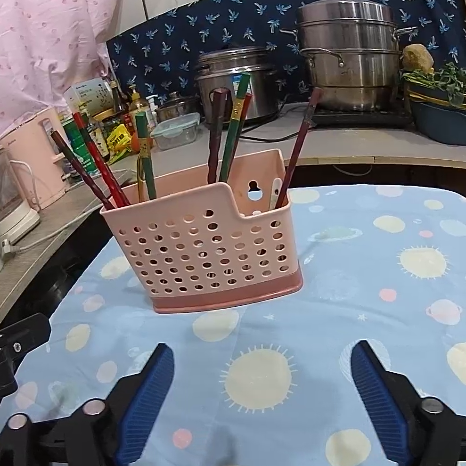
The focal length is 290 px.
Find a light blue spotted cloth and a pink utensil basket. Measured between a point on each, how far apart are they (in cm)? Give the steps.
Light blue spotted cloth: pixel (264, 463), depth ≈ 19.5 cm
Pink utensil basket: pixel (196, 255), depth ≈ 28.6 cm
Offset in the image plane ≈ 18.1 cm
Depth offset = 28.6 - 19.5 = 9.1 cm
Straight-line distance = sqrt(offset in the image plane^2 + depth offset^2) = sqrt(18.1^2 + 9.1^2) = 20.3 cm
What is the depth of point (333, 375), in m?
0.241
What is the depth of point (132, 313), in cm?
35.1
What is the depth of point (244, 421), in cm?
22.6
